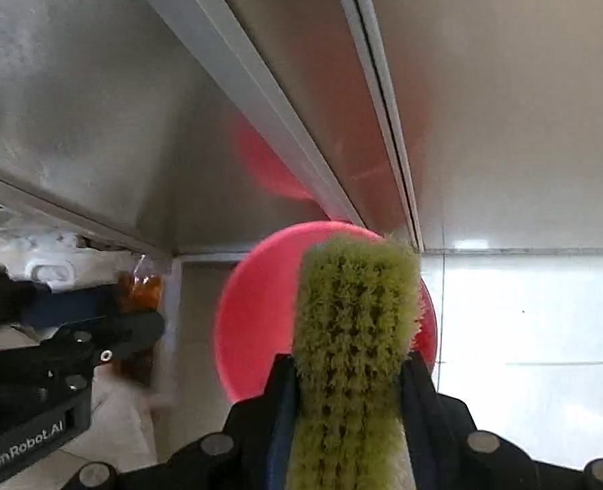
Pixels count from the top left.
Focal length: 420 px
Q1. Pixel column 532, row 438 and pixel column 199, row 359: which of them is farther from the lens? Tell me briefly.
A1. Pixel column 199, row 359 is the more distant one.

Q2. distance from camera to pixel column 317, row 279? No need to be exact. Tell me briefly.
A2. About 116 millimeters.

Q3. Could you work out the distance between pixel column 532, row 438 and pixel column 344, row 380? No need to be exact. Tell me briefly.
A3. roughly 543 millimeters

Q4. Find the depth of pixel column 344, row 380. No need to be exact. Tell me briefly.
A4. Maybe 108 millimeters.

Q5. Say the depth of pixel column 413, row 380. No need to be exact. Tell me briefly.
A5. Somewhere near 100 millimeters.

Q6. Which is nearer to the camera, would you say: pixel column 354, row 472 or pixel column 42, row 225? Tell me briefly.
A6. That would be pixel column 354, row 472.

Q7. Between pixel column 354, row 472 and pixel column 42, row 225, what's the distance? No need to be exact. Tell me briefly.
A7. The distance is about 417 millimeters.

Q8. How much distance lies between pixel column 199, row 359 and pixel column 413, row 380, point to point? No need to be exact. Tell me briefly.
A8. Close to 553 millimeters.

